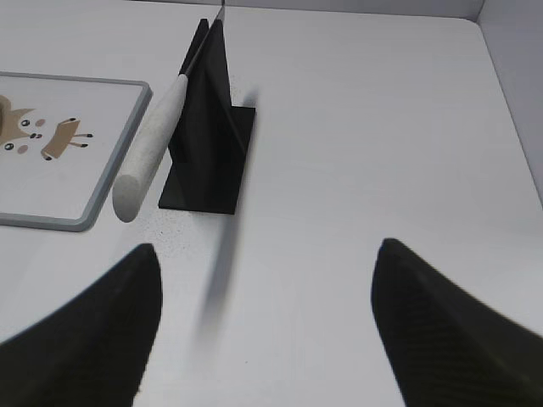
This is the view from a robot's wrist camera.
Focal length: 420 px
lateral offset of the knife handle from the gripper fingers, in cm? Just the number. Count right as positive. -7
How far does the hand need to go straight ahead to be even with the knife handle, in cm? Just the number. 17
